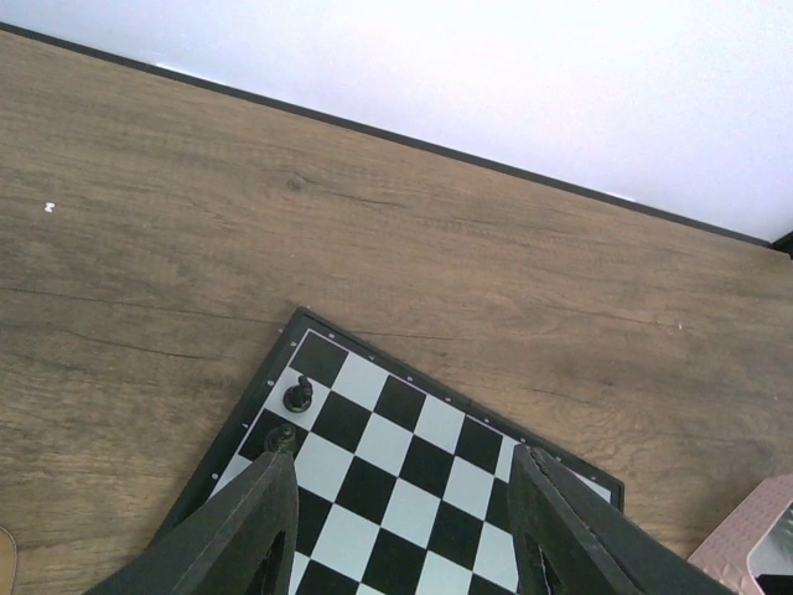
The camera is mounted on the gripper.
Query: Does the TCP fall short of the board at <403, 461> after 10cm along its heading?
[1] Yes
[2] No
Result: [1]
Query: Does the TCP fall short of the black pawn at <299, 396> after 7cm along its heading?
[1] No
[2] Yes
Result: [2]
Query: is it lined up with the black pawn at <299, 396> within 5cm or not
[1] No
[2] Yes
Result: [1]
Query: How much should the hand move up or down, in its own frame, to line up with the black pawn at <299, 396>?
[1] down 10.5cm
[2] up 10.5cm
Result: [1]
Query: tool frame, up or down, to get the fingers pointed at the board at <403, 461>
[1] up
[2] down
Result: [2]
